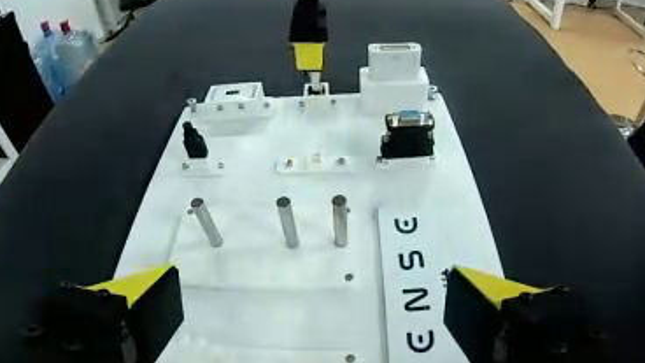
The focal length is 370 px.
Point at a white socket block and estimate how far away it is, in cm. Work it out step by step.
Pixel: (393, 62)
Endpoints: (370, 63), (421, 63)
Apparent size = 421 − 370 = 51 px
Real size ≈ 4.3 cm
Depth = focal length × real size / apparent size = 370 × 4.3 / 51 = 31.2 cm
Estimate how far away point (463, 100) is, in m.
0.337
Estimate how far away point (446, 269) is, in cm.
20.1
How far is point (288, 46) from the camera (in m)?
0.463
